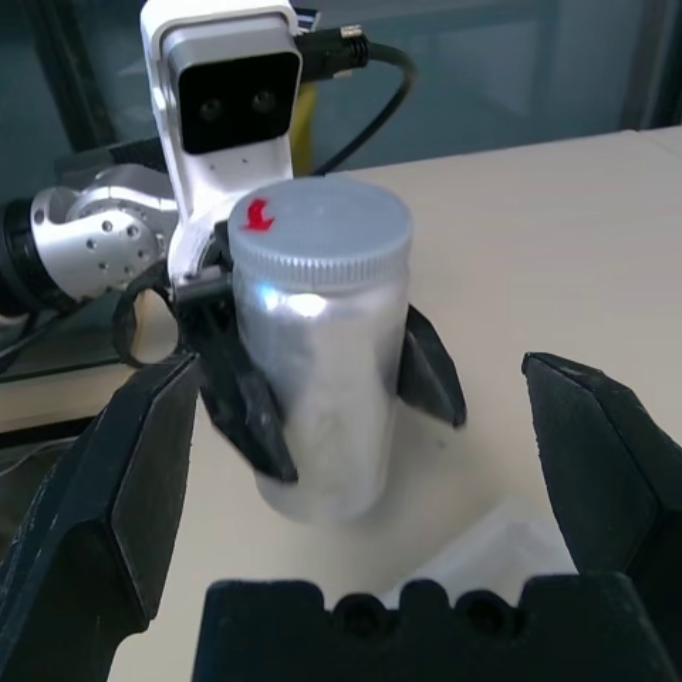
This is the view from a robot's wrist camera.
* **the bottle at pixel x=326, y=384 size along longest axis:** 4.6 in.
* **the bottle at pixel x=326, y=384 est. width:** 1.9 in.
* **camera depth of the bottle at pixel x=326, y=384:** 6.6 in.
